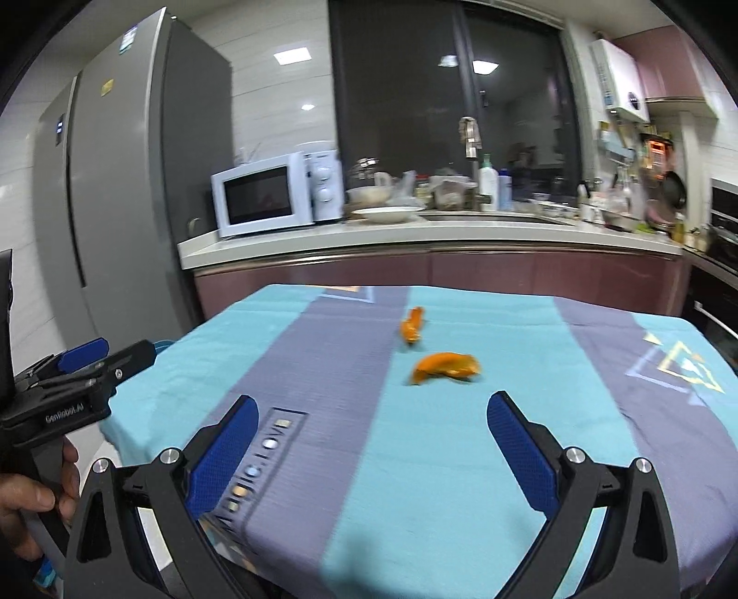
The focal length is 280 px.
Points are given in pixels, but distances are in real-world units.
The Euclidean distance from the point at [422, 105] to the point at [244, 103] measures 34.9 inches.
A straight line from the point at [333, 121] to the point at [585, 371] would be 52.6 inches long.
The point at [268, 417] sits 9.8 inches from the camera.
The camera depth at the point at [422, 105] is 44.1 inches.
